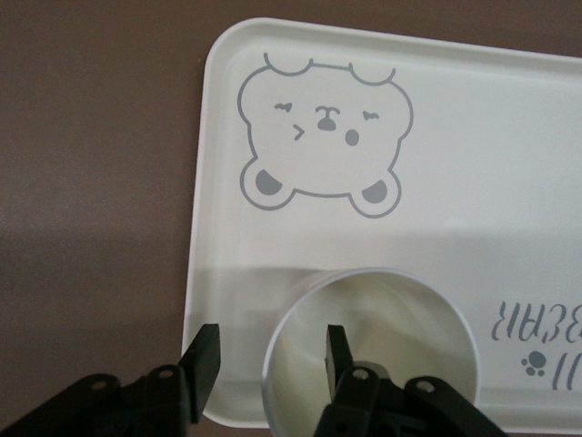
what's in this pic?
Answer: A white cup on a white tray with a grey cartoon bear face printed on it, with black gripper fingers at the bottom of the frame.
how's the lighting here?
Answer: Dim, with soft shadows
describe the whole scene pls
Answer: A white rounded-corner tray sits on a plain brown surface, with an upside-down bear face and some grey lettering and a paw print on it. A pale round cup is at the lower part of the tray. The gripper's two black fingers come in from the bottom, one outside the cup and the other over its opening.
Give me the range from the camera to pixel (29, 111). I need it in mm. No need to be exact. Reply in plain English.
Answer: The estimated depth of pixel (29, 111) from the camera is 192 millimetres.
